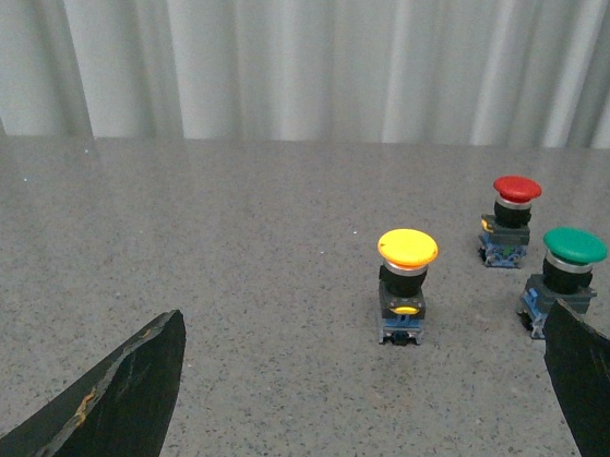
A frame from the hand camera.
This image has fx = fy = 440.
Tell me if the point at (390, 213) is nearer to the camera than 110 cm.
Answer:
Yes.
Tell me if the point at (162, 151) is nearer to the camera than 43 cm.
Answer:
No.
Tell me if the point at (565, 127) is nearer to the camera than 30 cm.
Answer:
No.
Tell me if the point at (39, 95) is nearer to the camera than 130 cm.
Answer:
Yes.
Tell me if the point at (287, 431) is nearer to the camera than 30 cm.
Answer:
Yes.
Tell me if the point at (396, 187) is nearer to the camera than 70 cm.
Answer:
Yes.
